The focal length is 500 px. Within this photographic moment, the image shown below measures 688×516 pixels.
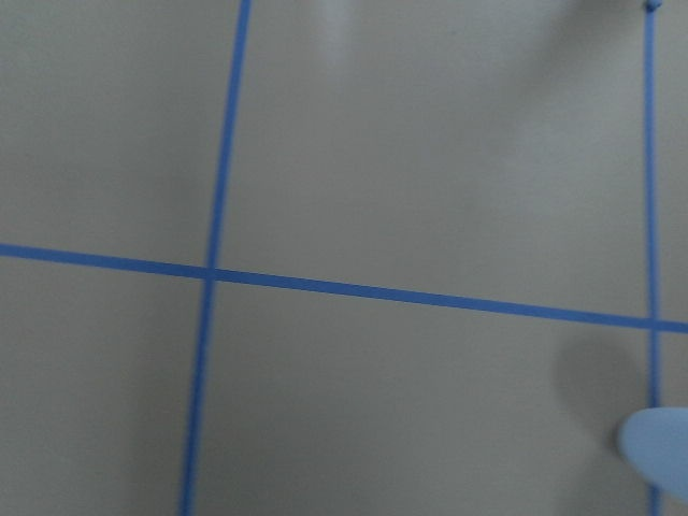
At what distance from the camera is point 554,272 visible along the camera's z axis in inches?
18.00

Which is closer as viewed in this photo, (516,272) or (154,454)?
(154,454)

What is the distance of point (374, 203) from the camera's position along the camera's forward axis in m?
0.449

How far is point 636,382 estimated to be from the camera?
1.482 feet

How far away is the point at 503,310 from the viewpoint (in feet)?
1.471

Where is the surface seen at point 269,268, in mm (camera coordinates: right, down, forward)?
(-65, 6, 434)

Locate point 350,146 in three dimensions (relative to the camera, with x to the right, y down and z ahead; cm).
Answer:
(0.6, -10.4, 45.3)

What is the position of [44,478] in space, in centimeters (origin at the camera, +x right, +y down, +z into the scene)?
(-24.0, 17.4, 39.7)

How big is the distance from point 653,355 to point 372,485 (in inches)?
11.04

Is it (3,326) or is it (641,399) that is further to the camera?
(641,399)

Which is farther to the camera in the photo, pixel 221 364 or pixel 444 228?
pixel 444 228

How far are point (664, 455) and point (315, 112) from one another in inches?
15.40

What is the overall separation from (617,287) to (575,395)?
10.7 cm

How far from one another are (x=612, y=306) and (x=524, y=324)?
8.6 centimetres

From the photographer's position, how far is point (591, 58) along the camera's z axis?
0.486 meters

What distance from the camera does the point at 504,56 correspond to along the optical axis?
477mm

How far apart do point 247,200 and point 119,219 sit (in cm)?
10.9

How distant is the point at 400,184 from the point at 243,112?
0.155m

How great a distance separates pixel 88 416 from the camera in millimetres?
406

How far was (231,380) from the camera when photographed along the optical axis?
42.0 cm

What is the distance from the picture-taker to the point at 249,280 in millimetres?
431
